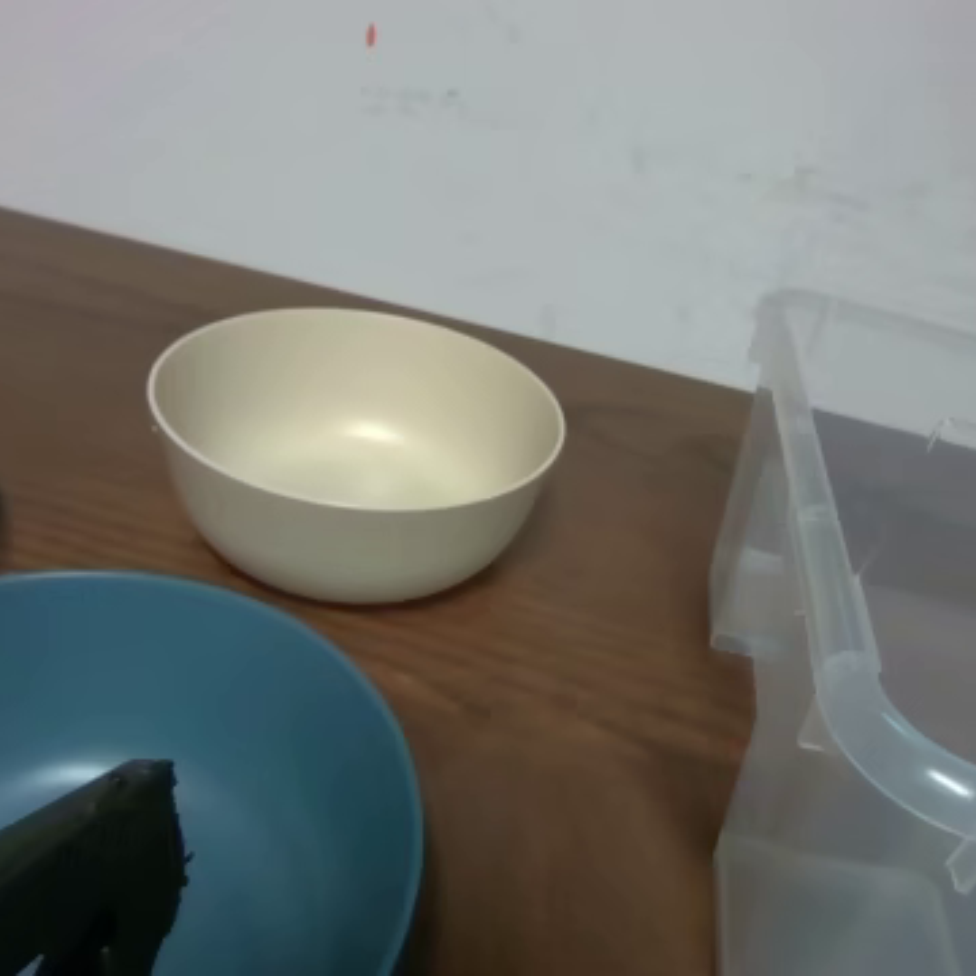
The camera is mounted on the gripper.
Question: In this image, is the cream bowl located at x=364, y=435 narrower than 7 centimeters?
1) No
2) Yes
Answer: 1

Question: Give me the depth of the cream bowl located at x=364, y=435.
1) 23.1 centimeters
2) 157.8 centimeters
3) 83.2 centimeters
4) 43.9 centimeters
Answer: 4

